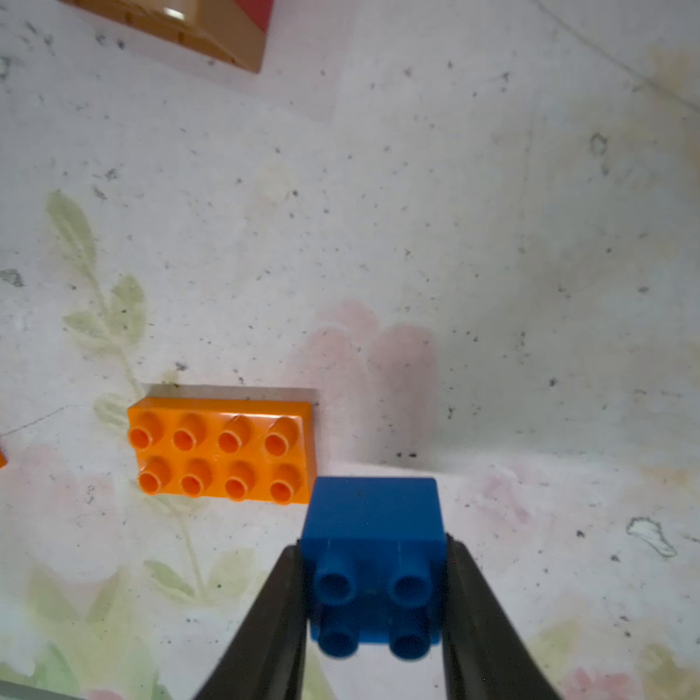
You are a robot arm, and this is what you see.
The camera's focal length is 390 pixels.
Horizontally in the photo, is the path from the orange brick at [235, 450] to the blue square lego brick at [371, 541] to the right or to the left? right
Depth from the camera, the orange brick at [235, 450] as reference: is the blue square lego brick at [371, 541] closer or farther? closer
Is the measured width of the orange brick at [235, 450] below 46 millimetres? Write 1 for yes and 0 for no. 1
